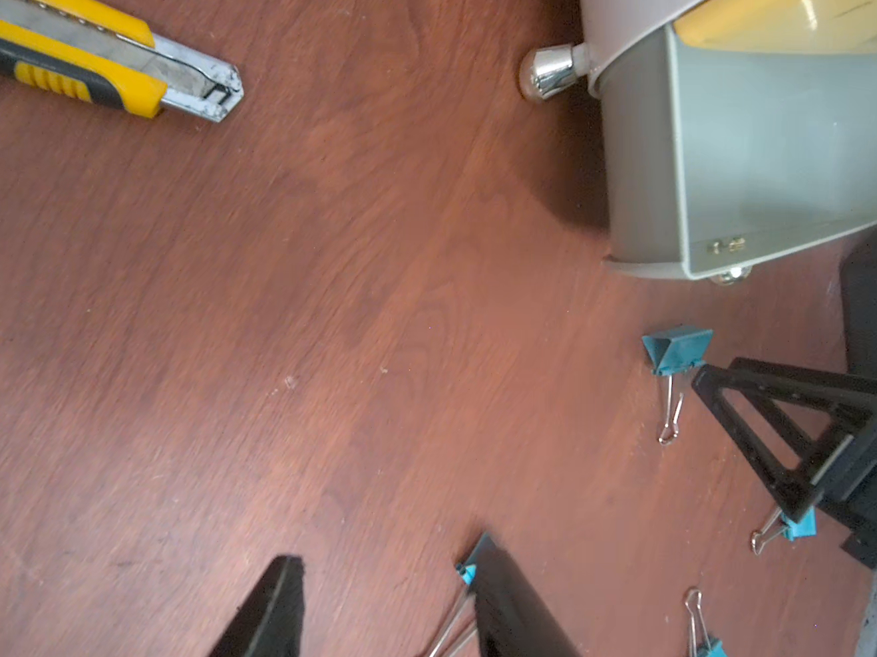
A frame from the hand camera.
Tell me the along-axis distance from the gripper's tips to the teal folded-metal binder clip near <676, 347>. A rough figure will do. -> 20 centimeters.
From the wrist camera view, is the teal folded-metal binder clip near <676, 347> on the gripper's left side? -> No.
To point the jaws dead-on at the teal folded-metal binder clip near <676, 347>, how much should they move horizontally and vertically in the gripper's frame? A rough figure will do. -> 19 centimeters right, 7 centimeters down.
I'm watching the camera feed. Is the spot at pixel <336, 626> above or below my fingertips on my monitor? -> Below.
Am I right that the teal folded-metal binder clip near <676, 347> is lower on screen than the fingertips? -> No.
